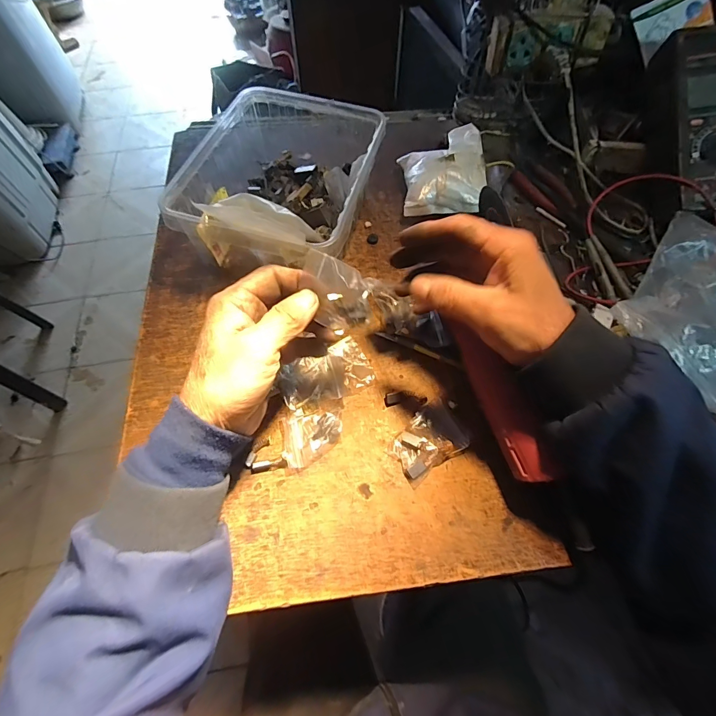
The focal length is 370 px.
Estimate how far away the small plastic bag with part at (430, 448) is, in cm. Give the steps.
Endpoints: (397, 461), (457, 419)
Actual size ≈ 6.6 cm
Size in pixels = √((457 − 397)² + (461 − 419)²) = 73 px
Distance from the camera = focal length × actual size ÷ size in pixels = 370 × 6.6 ÷ 73 = 33.5 cm
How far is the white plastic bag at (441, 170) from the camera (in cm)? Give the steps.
Endpoints: (467, 124), (467, 213)
Actual size ≈ 11.4 cm
Size in pixels = 213 − 124 = 89 px
Distance from the camera = focal length × actual size ÷ size in pixels = 370 × 11.4 ÷ 89 = 47.4 cm
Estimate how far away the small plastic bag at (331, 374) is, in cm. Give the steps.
Endpoints: (280, 395), (367, 357)
Actual size ≈ 9.1 cm
Size in pixels = √((367 − 280)² + (395 − 357)²) = 95 px
Distance from the camera = focal length × actual size ÷ size in pixels = 370 × 9.1 ÷ 95 = 35.4 cm
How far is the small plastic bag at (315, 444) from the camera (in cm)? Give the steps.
Endpoints: (283, 433), (341, 433)
Actual size ≈ 5.1 cm
Size in pixels = 341 − 283 = 58 px
Distance from the camera = focal length × actual size ÷ size in pixels = 370 × 5.1 ÷ 58 = 32.5 cm
